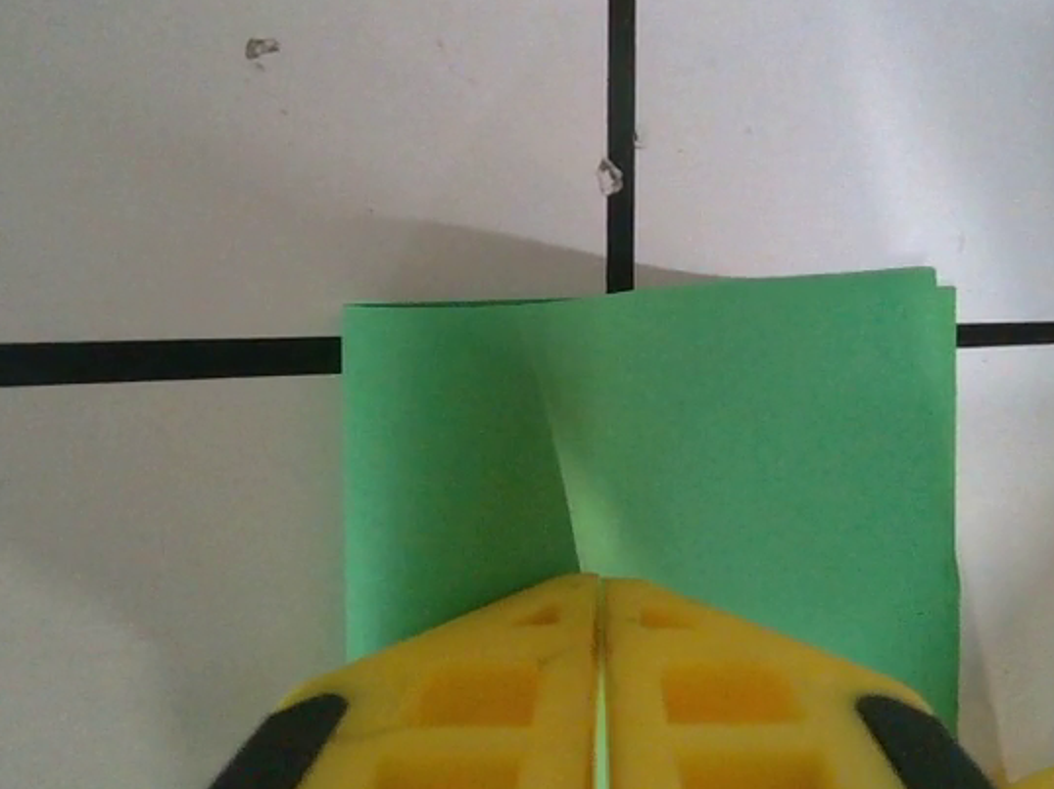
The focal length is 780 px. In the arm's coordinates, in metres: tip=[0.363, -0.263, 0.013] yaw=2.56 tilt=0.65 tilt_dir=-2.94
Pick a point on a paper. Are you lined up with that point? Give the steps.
Paper: at (731, 441)
Where the gripper would land if lowered straight down: (584, 605)
Error right in the image ≈ 0.021 m
Error up in the image ≈ 0.020 m
Image right, in the arm's axes = (cos(yaw), sin(yaw)) = (cos(2.56), sin(2.56)) = (-0.836, 0.549)
Image up, in the arm's axes = (-sin(yaw), cos(yaw)) = (-0.549, -0.836)
Move = error right · image right + error up · image up = 0.021 · (-0.836, 0.549) + 0.020 · (-0.549, -0.836) = (-0.029, -0.005) m
Target = tip + move = (0.363, -0.263) + (-0.029, -0.005) = (0.334, -0.268) m
Distance to move = √((-0.029)² + (-0.005)²) = 0.029 m
Lined up (within 0.02 m)? 0.029 ≥ 0.02, so no
